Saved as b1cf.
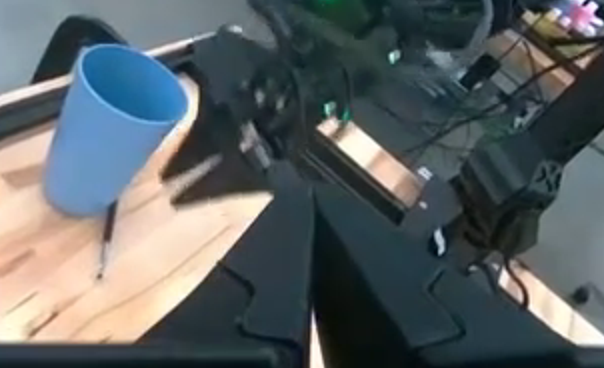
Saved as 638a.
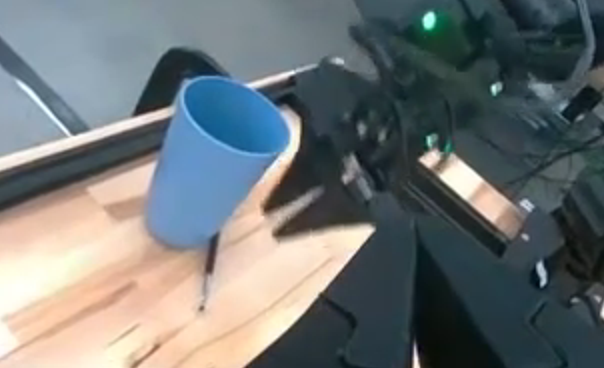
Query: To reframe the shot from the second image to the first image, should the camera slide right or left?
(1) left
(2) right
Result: 2
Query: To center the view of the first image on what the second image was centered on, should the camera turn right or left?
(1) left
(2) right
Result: 1
